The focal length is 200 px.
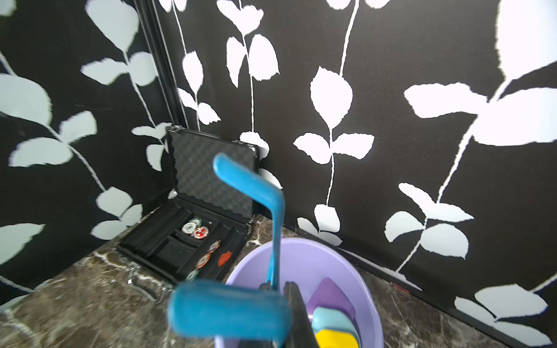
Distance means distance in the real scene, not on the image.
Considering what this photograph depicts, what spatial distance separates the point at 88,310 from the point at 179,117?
518 millimetres

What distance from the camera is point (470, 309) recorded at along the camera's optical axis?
0.416m

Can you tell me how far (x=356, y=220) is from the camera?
47.8cm

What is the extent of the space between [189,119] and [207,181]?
0.222 m

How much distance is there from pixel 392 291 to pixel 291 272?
26.1 centimetres

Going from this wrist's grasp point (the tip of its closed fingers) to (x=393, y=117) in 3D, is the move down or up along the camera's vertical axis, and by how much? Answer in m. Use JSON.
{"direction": "up", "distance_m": 0.147}

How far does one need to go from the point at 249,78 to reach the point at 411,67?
0.308 m

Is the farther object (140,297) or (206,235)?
(206,235)

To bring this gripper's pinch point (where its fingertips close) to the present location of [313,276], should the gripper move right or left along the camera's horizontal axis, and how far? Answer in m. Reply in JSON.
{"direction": "right", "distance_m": 0.068}

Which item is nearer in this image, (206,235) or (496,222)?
(496,222)

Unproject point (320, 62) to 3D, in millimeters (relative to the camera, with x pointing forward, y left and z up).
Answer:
(346, -79, 193)

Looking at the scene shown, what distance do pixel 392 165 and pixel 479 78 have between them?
157 mm

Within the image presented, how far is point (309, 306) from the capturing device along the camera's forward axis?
1.103ft

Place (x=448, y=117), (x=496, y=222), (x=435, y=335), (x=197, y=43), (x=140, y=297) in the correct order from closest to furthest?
(x=448, y=117)
(x=496, y=222)
(x=435, y=335)
(x=140, y=297)
(x=197, y=43)

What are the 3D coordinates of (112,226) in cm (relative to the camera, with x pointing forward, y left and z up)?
(59.6, 49.8, -13.5)

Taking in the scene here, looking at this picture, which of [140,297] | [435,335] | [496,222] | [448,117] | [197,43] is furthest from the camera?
[197,43]

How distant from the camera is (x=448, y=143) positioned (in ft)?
0.999

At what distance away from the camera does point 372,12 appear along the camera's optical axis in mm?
277

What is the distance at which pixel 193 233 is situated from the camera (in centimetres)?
54.6

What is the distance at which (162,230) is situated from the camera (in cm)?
54.7

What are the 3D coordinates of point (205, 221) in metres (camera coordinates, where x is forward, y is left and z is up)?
(0.582, 0.209, -0.121)

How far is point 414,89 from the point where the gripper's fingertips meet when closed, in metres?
0.339

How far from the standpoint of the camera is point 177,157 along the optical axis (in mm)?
588

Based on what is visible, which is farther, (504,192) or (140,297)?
(140,297)

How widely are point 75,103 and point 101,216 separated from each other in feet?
0.951

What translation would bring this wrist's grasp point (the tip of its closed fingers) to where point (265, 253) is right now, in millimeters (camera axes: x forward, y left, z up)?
(231, 17, -66)

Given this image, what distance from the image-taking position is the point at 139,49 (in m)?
0.517
